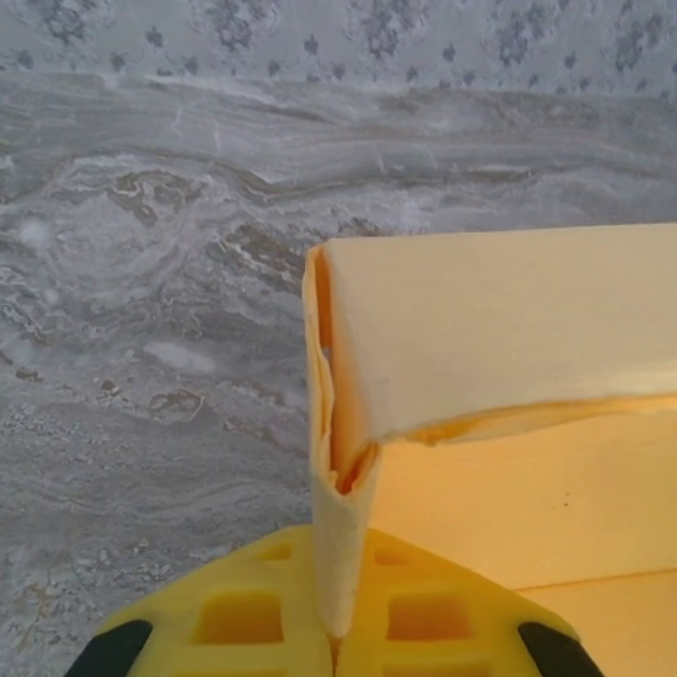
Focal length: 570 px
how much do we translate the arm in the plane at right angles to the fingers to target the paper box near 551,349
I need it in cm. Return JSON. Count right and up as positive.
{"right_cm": 2.3, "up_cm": 4.6}
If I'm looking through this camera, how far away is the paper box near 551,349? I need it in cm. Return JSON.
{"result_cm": 6.0}
